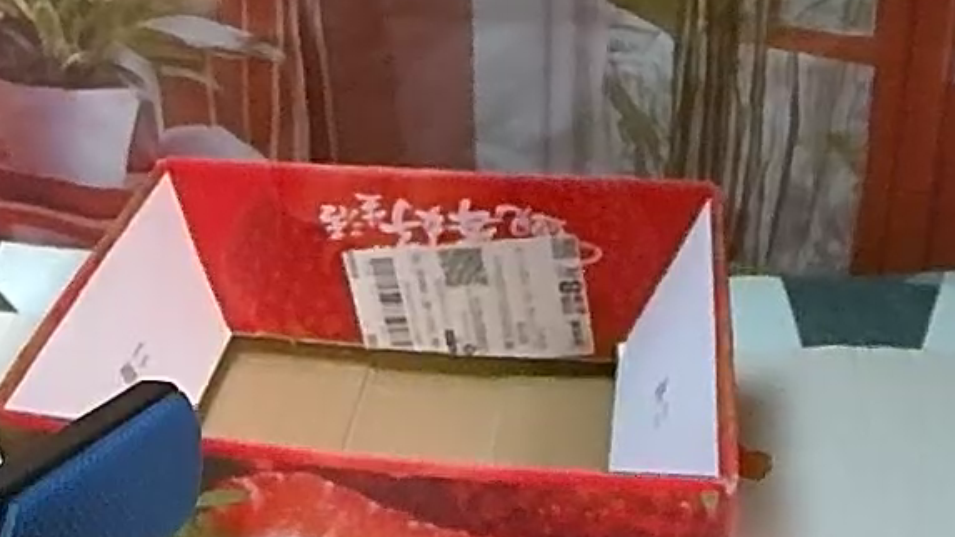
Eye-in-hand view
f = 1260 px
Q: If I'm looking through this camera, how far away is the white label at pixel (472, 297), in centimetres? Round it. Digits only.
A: 68
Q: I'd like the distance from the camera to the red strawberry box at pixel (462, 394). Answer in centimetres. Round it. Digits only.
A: 67
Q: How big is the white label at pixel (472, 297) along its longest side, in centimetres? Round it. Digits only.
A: 13
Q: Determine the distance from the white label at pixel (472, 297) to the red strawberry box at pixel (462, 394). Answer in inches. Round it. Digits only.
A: 2
